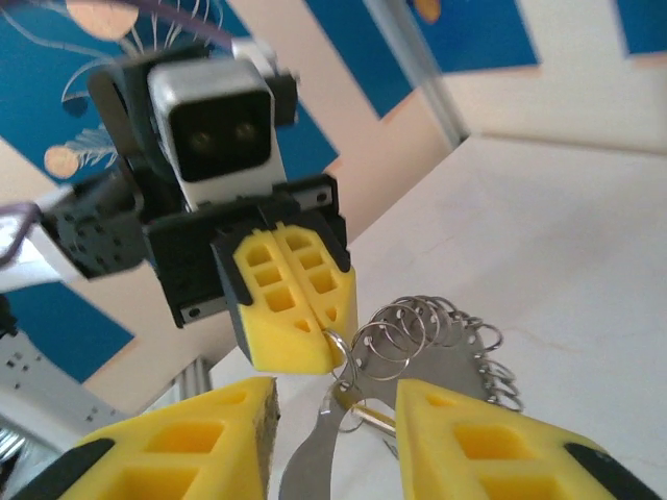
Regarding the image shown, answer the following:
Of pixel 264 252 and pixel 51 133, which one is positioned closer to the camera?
pixel 264 252

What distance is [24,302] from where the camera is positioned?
699 mm

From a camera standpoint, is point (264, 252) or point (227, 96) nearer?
point (227, 96)

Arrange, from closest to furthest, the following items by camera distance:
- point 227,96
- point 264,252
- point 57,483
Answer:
point 57,483
point 227,96
point 264,252

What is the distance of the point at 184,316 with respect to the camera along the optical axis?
21.1 cm

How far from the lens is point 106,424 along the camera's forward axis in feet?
1.598

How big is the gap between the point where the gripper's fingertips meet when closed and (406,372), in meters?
0.079

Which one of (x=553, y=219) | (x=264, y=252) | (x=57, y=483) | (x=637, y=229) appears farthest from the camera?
(x=553, y=219)

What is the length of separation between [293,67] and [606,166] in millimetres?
528

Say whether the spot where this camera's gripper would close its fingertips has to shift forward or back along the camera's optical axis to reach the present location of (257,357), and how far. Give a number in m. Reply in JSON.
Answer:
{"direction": "forward", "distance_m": 0.070}

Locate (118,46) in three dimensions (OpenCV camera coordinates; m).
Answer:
(-0.334, -0.320, 0.636)

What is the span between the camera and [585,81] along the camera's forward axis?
1.784ft

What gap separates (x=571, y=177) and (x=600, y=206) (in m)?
0.082

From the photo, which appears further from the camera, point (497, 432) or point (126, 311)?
point (126, 311)

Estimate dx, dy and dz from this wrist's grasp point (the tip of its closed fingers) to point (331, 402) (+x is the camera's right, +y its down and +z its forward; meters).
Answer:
(-0.001, 0.023, 0.058)

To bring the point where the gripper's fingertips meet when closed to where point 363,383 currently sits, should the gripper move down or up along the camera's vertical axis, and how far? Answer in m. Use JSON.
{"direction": "down", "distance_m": 0.019}

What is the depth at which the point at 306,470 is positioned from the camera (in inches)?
5.99

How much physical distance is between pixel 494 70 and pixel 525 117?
0.313 ft

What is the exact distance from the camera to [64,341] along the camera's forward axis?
2.446 ft

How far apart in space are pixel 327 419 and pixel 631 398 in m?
0.331

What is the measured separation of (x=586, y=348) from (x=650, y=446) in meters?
0.099

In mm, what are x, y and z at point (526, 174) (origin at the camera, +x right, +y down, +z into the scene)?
(308, -119, 642)

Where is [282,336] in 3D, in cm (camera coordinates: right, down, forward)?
(-1.8, 3.2, 15.3)

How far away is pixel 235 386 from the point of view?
84 millimetres

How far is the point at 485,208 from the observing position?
2.119 ft

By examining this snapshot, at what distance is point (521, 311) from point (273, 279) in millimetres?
393

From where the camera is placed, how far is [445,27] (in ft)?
2.280
